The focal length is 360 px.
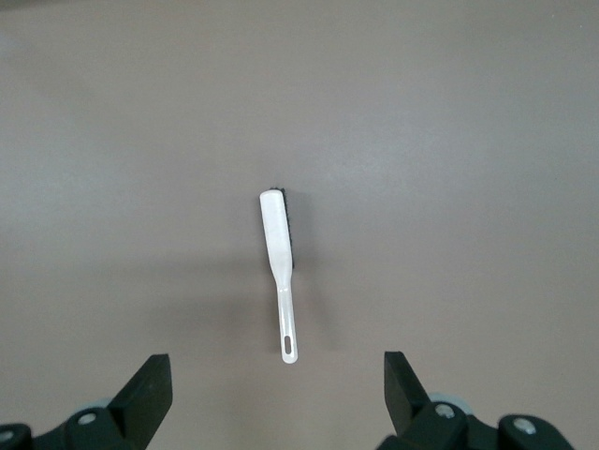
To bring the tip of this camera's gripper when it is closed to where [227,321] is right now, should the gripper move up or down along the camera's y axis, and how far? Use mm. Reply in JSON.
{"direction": "down", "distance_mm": 111}

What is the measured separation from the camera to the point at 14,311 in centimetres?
67.1

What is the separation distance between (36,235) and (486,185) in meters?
0.805

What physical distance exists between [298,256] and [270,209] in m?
0.103

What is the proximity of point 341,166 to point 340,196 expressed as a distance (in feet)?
0.168

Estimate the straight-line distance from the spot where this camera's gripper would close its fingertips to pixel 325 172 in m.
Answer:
0.487

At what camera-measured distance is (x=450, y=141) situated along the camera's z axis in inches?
24.00

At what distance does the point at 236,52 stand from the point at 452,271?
1.737ft

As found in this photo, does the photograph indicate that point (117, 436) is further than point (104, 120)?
No

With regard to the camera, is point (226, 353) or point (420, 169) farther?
point (226, 353)

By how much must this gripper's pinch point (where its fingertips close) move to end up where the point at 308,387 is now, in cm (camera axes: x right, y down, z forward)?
(2.3, 23.2, 49.0)

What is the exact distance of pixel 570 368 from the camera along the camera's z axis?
628 mm

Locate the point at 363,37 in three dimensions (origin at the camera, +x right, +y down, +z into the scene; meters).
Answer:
(0.104, -0.317, 0.604)

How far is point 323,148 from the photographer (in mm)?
621

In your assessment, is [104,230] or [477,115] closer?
[477,115]

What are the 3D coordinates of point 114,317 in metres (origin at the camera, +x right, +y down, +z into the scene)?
(-0.345, 0.167, 0.663)

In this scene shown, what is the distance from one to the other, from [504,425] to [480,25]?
67.2cm

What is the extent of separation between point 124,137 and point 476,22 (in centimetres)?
63.0

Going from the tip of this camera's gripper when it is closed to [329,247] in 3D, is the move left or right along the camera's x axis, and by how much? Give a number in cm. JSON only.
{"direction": "right", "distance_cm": 6.0}

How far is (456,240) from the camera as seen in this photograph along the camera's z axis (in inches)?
24.46

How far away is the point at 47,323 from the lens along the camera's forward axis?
67.0 centimetres

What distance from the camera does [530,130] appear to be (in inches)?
23.69

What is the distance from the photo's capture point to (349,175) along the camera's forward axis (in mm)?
623

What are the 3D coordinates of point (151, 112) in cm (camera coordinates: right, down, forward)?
(-26.4, -20.0, 63.1)

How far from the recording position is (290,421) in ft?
2.167
